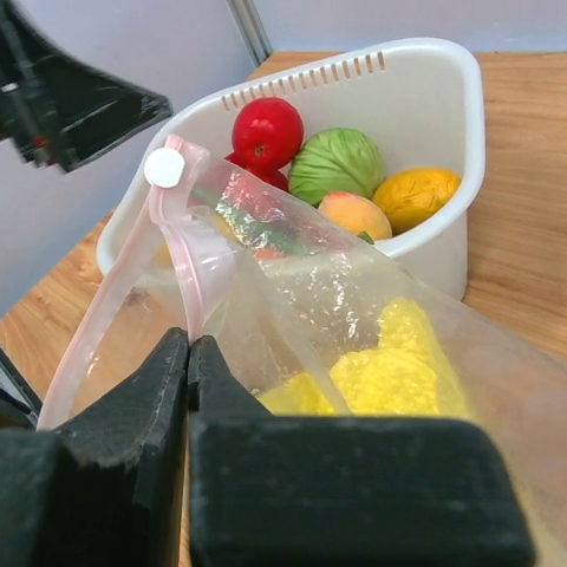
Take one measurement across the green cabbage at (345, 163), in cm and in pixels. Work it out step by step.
Actual size ≈ 9.7 cm
Endpoints: (290, 172), (382, 158)
Size in the image = √((382 - 290)² + (172 - 158)²) = 93 px
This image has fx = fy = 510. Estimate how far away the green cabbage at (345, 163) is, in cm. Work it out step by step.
Depth = focal length × actual size / size in the image = 510 × 9.7 / 93 = 53.2 cm
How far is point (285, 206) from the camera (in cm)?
20.5
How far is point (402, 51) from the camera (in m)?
0.482
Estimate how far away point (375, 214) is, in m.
0.467
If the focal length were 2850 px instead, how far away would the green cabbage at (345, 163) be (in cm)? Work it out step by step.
Depth = focal length × actual size / size in the image = 2850 × 9.7 / 93 = 297.3 cm
